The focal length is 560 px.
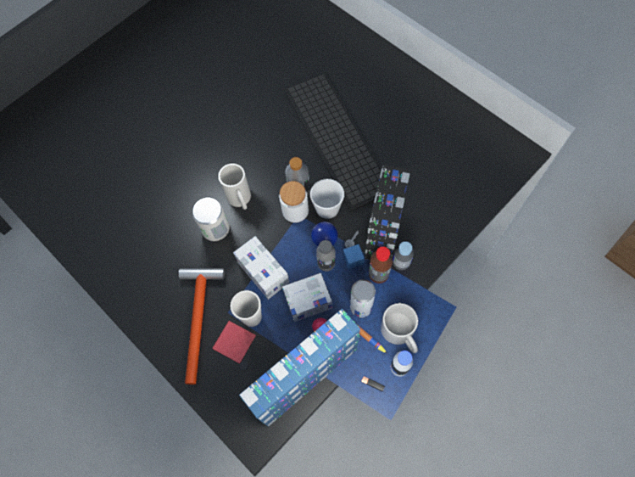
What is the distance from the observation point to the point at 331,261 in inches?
53.86

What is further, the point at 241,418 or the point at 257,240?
the point at 257,240

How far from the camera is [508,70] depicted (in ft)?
8.563

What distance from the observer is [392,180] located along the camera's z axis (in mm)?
1260

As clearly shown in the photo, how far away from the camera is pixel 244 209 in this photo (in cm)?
144.5

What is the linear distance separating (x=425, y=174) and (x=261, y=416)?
772mm

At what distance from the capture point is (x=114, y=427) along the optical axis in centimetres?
204.2

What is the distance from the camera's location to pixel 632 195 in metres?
2.342

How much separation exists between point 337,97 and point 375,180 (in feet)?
0.945

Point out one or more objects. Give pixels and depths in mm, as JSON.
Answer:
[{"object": "can", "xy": [210, 219], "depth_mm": 1360}, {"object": "jar", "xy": [293, 201], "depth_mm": 1373}, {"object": "bottle", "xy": [402, 363], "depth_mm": 1210}]

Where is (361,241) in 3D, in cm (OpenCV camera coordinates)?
(11.3, 0.8, 144.4)

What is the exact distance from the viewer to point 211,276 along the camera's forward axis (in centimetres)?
139.5

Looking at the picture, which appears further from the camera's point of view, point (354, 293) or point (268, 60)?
point (268, 60)

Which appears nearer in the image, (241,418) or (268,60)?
(241,418)

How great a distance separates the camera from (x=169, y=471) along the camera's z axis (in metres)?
1.978

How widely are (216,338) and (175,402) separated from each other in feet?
2.787

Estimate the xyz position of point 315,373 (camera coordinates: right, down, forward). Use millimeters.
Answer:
(-4, 284, 1182)

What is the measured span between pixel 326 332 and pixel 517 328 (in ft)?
4.095
